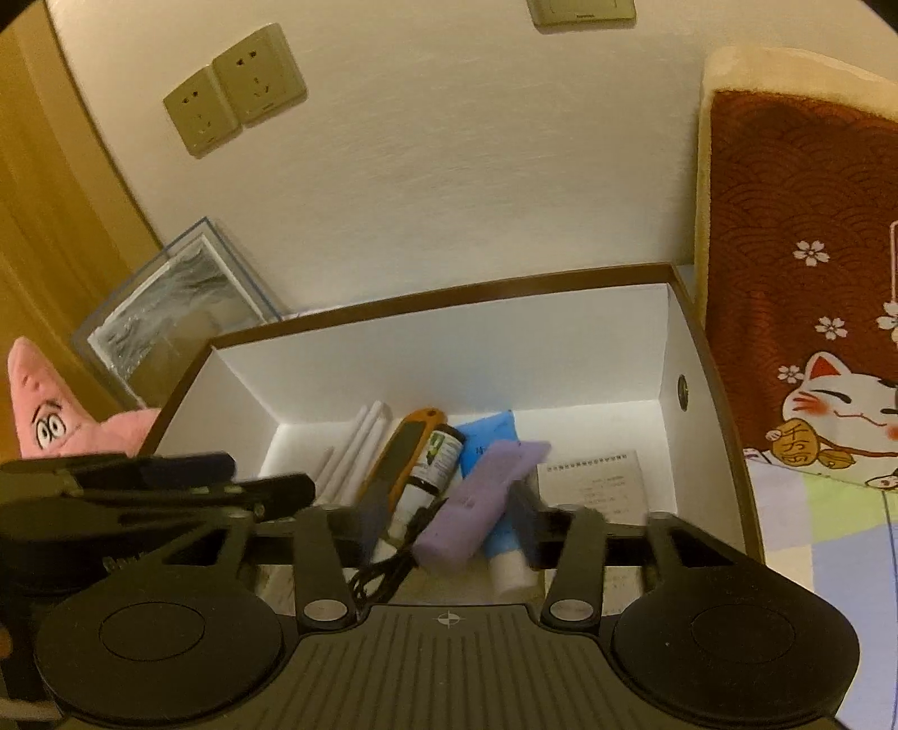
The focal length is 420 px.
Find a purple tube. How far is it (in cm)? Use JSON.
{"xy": [472, 510], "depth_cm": 22.7}
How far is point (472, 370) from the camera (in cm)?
28.2
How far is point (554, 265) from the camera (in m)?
0.41
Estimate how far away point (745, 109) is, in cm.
9.8
